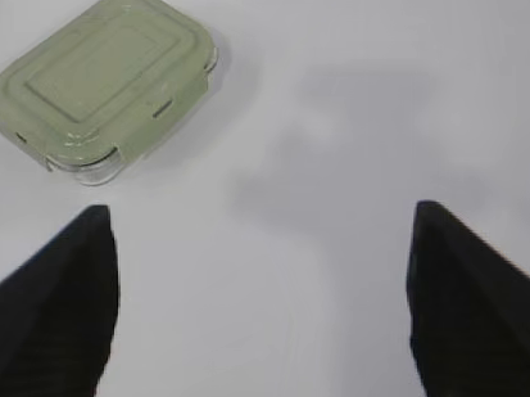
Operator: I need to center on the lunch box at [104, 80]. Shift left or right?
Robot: Left.
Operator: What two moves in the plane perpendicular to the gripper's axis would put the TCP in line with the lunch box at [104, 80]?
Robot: Left 10 centimeters and down 8 centimeters.
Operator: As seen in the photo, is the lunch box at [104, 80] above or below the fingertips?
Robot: Above.
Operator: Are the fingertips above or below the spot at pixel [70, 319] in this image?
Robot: Above.
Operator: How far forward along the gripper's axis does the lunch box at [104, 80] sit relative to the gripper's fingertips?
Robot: 29 centimeters.
